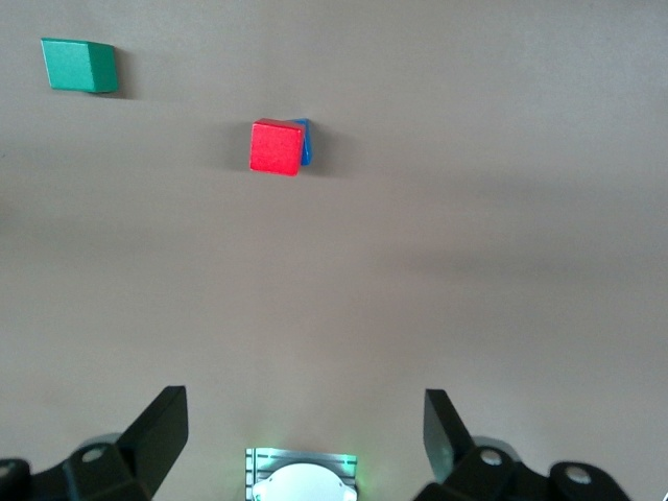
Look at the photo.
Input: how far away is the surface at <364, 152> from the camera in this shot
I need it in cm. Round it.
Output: I'd estimate 51 centimetres.
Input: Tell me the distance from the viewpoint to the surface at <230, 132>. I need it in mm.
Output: Roughly 499 millimetres from the viewpoint.
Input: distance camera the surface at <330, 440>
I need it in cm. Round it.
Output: It's 69 centimetres away.
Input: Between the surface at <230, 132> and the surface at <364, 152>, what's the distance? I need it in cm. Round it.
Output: ~17 centimetres
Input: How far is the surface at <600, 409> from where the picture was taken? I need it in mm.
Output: 660 millimetres or so.
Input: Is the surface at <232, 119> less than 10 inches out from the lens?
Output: Nope.
